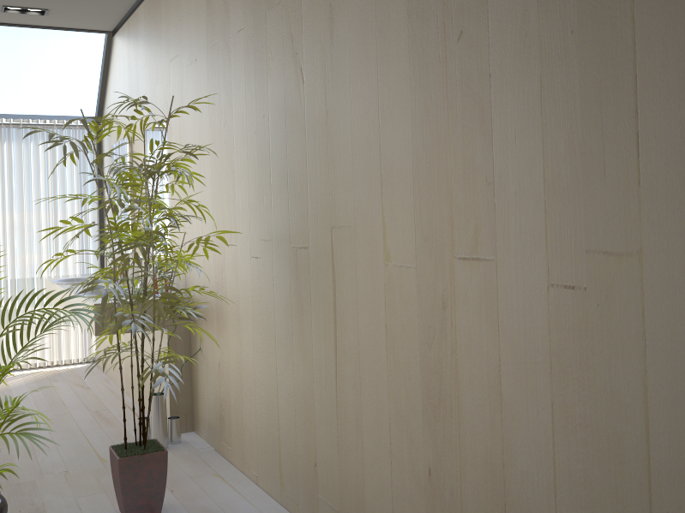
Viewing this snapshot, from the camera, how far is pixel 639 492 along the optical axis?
156cm

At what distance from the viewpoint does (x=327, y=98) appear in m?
2.69

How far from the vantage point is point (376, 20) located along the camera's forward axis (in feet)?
7.72

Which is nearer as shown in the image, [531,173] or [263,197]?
[531,173]

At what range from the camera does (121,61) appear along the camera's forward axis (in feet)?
18.9

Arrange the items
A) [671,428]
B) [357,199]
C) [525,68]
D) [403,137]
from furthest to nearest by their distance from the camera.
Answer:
[357,199], [403,137], [525,68], [671,428]

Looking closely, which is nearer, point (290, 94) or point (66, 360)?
point (290, 94)

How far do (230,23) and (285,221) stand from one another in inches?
44.1

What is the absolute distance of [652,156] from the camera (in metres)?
1.47

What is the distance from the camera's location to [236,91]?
351 cm

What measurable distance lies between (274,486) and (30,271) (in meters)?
3.84

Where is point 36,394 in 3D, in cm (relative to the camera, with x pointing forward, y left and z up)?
(546, 220, -99)

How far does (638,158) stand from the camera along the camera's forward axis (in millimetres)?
1506

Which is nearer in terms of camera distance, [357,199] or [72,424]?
[357,199]

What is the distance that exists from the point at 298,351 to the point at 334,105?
3.26 feet

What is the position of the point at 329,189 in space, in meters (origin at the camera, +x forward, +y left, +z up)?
(2.71, 0.05, 0.24)

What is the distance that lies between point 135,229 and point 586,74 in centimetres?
205

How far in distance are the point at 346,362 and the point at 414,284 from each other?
0.54m

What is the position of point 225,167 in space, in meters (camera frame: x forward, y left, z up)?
(3.70, 0.58, 0.44)

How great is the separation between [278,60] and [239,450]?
6.11 ft

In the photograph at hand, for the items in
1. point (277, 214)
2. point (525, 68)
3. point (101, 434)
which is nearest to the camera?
point (525, 68)

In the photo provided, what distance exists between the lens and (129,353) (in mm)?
5260

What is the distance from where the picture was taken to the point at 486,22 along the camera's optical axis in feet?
6.19
